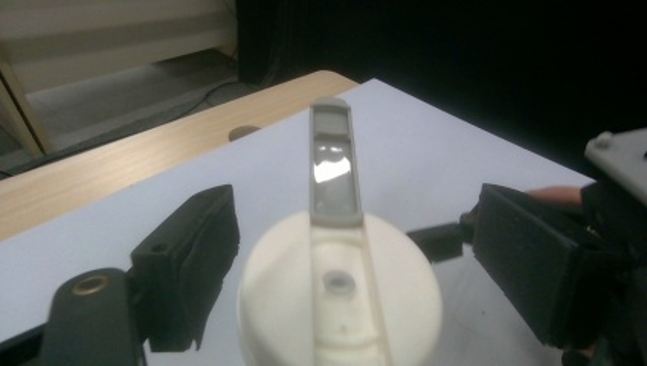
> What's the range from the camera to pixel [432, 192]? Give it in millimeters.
About 353 mm.
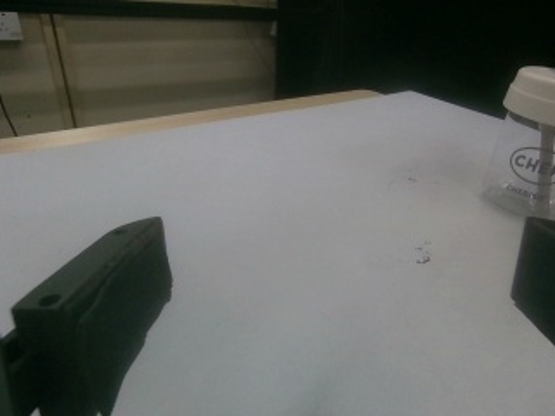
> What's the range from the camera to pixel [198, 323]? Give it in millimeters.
About 196 mm.
